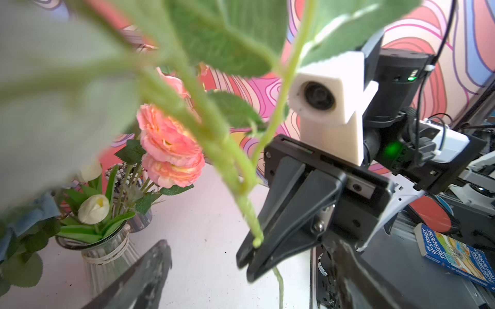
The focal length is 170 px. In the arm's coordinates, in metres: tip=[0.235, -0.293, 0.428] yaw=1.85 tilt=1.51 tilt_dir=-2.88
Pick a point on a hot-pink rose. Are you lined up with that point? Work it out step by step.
Hot-pink rose: at (167, 175)
Where the gripper would land if it went straight down: (248, 249)
Offset right in the picture ≈ -0.091 m
Offset up in the picture ≈ 0.112 m
Picture right, in the arm's axes = (cos(yaw), sin(yaw)) = (cos(1.85), sin(1.85)) = (-0.276, 0.961)
Picture up, in the arm's axes = (-sin(yaw), cos(yaw)) = (-0.961, -0.276)
Move = offset right * picture right + offset up * picture up = -0.091 * (-0.276, 0.961) + 0.112 * (-0.961, -0.276) = (-0.083, -0.118) m
Target = tip + move = (0.235, -0.293) + (-0.083, -0.118) = (0.152, -0.411) m
Distance to move = sqrt((-0.083)^2 + (-0.118)^2) = 0.144 m
Lined up (within 0.02 m)? 0.144 >= 0.02, so no
